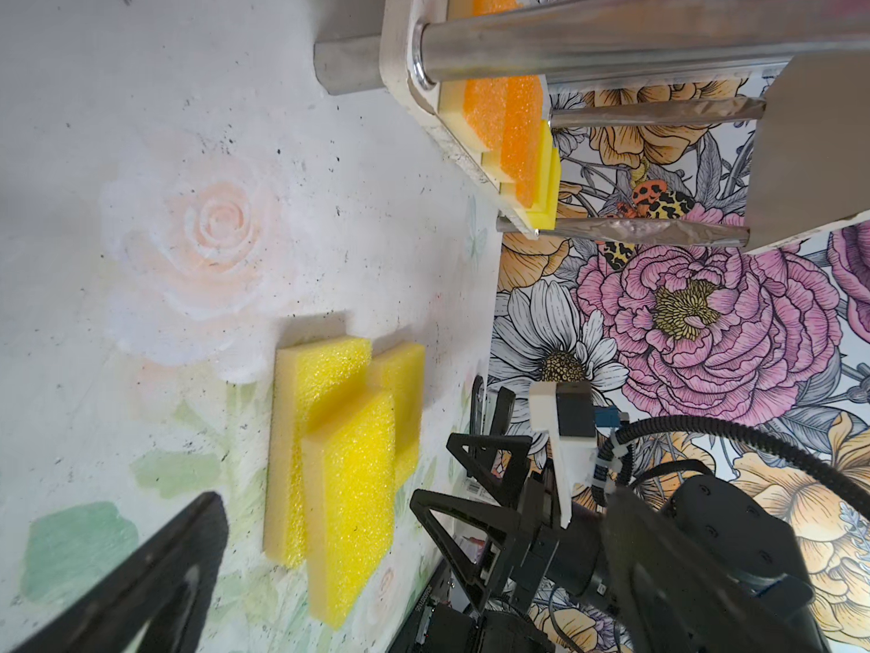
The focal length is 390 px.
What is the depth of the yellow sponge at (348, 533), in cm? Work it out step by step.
Physical size ≈ 12.0 cm
Opposite edges: (348, 402), (348, 612)
Size in the image = 612 - 402 = 210 px
Distance = focal length · physical size / size in the image = 390 · 12.0 / 210 = 22.3 cm
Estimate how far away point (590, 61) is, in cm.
16.7
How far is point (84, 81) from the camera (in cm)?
12.7
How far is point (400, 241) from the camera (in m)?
0.340
